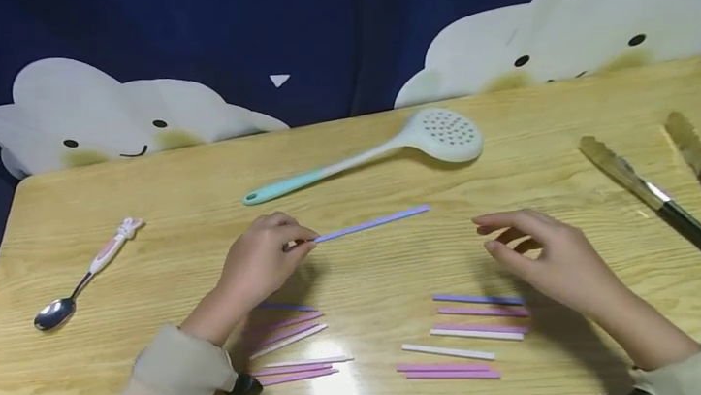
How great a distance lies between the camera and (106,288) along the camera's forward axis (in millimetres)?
525

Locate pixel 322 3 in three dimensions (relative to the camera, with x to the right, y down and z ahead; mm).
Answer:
(-32, -219, 508)

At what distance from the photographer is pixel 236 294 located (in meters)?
0.384

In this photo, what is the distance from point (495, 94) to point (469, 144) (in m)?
0.124

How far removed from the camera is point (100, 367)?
0.464m

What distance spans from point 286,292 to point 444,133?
0.944ft

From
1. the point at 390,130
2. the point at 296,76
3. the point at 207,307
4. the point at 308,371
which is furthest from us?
the point at 390,130

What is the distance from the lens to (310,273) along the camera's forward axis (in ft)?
1.721

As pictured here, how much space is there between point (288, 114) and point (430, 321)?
353 millimetres

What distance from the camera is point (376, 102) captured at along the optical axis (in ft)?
2.204

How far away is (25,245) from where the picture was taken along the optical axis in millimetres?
573

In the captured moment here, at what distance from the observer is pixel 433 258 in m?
0.530

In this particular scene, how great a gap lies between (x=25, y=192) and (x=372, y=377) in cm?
57.8

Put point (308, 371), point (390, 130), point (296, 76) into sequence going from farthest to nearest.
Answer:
point (390, 130)
point (296, 76)
point (308, 371)

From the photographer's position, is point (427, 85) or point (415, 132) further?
point (427, 85)

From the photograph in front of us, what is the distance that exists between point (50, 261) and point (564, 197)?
0.640 metres

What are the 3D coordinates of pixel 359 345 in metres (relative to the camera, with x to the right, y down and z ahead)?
(0.010, 0.169, 0.469)

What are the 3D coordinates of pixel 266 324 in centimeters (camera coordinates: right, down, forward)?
(-9.0, 15.4, 48.7)

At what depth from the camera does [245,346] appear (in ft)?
1.555

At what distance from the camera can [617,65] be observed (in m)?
0.700

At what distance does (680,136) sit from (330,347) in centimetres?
49.0

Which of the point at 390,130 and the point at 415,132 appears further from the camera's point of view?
the point at 390,130
